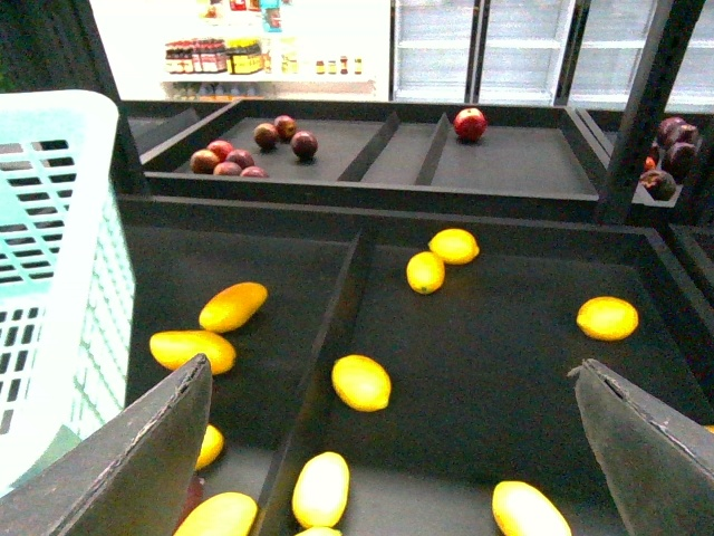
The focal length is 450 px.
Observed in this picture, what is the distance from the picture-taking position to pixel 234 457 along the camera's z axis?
53.3 centimetres

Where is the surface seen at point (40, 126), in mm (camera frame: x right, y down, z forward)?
(-214, -99, 298)

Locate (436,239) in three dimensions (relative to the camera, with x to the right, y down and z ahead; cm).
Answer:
(15.3, -6.5, 85.7)

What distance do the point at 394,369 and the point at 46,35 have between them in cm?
93.3

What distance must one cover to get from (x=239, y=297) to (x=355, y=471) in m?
0.33

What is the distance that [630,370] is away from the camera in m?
0.63

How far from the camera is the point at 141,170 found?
1.05 meters

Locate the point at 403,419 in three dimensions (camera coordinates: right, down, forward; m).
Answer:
(0.060, 0.190, 0.577)

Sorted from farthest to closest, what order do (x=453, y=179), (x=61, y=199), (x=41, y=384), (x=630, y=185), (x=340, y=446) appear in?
1. (x=453, y=179)
2. (x=630, y=185)
3. (x=340, y=446)
4. (x=61, y=199)
5. (x=41, y=384)

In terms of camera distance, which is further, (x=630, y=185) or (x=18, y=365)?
(x=630, y=185)

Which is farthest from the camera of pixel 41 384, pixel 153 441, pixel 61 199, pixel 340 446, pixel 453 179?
pixel 453 179

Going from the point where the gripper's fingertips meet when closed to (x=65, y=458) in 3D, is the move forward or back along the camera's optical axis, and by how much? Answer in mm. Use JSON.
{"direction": "back", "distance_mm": 33}

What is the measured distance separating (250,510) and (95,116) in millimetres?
375

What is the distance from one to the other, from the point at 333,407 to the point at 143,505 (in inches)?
21.21

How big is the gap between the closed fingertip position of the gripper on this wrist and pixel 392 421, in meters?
0.51

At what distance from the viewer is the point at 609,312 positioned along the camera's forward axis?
663 mm

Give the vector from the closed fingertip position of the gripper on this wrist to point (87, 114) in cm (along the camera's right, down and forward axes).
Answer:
(-19.2, -13.1, 20.0)

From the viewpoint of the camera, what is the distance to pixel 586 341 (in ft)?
2.23

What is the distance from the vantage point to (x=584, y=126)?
1290 millimetres

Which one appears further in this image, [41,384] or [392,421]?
[392,421]

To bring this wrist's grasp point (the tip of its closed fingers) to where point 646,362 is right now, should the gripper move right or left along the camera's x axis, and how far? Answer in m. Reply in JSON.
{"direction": "right", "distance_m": 0.415}

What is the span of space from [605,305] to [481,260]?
0.24 m

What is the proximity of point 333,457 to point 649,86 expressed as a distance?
72.5cm

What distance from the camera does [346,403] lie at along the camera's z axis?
598 millimetres

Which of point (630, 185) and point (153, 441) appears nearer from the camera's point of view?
point (153, 441)

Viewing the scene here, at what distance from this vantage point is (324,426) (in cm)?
56.7

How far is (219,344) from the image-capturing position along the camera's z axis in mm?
633
